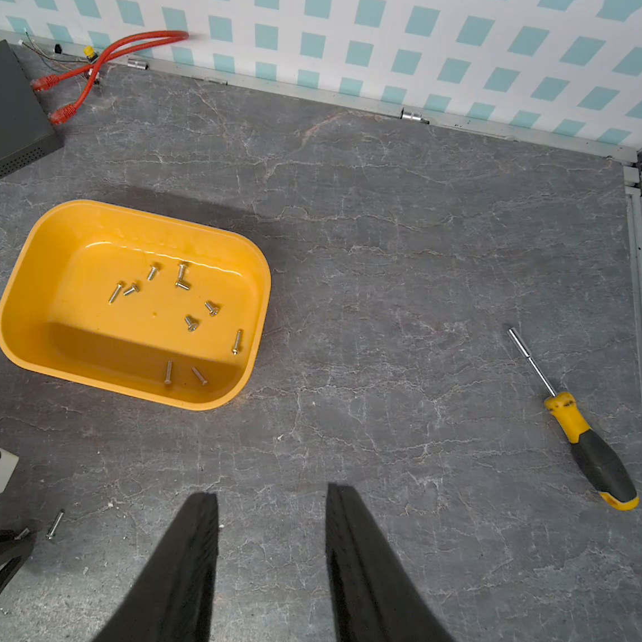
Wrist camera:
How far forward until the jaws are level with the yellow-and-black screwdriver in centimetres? approximately 20.2 centimeters
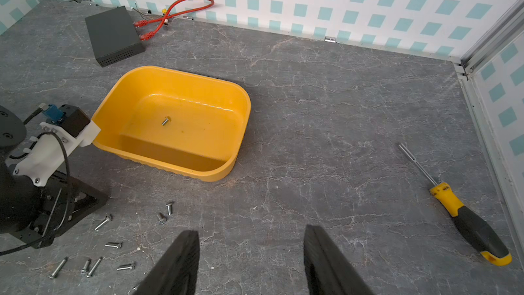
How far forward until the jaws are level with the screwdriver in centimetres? approximately 15.2 centimeters
